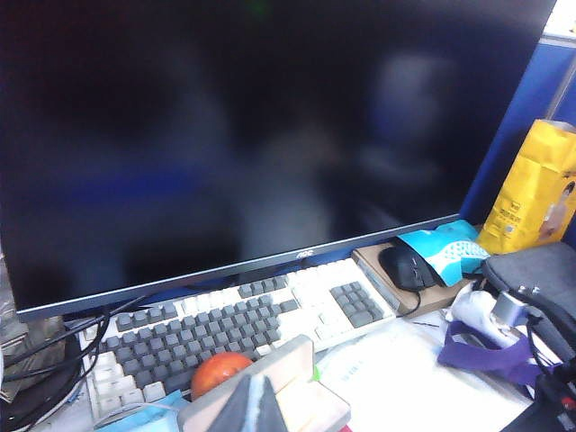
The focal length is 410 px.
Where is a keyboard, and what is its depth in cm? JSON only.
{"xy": [153, 346], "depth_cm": 51.8}
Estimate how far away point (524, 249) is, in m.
0.772
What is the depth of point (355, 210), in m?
0.526
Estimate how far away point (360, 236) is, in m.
0.566
